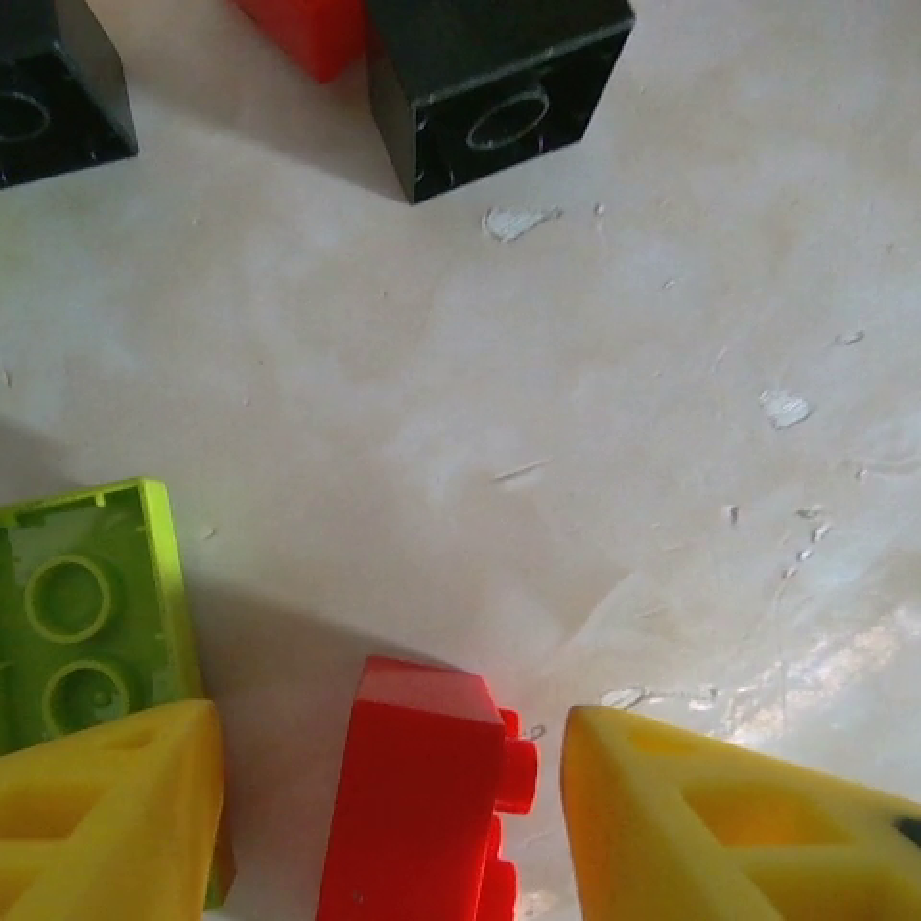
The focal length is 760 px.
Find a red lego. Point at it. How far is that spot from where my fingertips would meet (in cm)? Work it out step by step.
Where the fingertips would meet: pixel (392, 742), depth: about 9.4 cm
Red lego: pixel (440, 758), depth: about 9.2 cm
Ahead = object depth - fingertip depth = 9.2 - 9.4 = -0.2 cm
Right of the fingertips: about 0.6 cm
Down from the fingertips: about 0.1 cm
Total distance = sqrt(ahead^2 + right^2 + down^2) = sqrt((-0.2)^2 + 0.6^2 + 0.1^2) = 0.6 cm
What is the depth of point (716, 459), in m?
0.12
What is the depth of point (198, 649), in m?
0.12
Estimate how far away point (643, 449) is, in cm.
12.4
